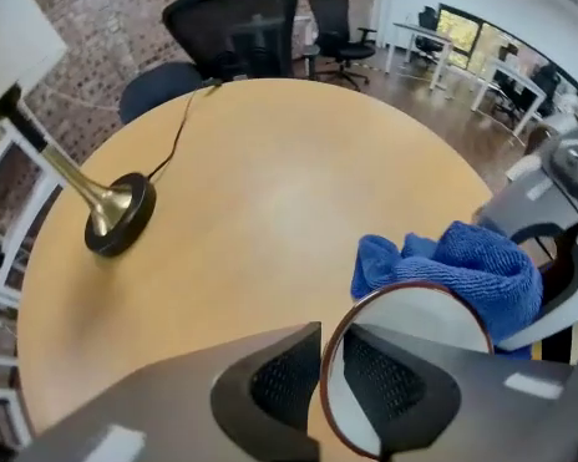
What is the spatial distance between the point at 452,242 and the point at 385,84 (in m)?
2.787

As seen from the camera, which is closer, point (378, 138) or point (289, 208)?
point (289, 208)

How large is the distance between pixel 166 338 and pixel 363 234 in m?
0.216

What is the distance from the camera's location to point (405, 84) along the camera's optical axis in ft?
5.979

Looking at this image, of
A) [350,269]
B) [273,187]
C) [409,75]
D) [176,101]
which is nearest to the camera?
[350,269]

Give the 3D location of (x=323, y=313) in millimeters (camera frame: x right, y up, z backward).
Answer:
(27, -68, -146)

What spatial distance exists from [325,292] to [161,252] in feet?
0.608

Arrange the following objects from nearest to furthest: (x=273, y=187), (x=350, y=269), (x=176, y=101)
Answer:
(x=350, y=269) < (x=273, y=187) < (x=176, y=101)

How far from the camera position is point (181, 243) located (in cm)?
20.2

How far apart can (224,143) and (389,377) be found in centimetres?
31.9

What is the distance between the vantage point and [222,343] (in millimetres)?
149

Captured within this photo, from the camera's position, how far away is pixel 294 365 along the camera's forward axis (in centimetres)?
7.5

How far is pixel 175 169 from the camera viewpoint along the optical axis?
26.5 centimetres

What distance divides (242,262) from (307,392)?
0.411 ft

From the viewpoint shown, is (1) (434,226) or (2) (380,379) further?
(1) (434,226)

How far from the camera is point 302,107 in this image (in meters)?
0.293

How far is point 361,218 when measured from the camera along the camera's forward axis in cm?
17.9

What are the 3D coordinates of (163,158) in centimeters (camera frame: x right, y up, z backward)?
(-21.0, 11.7, -28.6)

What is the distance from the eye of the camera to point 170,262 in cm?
19.4

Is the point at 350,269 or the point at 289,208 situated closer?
the point at 350,269

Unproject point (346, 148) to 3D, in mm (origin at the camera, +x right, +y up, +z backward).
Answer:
(73, 110, -228)

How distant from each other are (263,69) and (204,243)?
0.824m

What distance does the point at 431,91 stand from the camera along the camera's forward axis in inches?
67.62
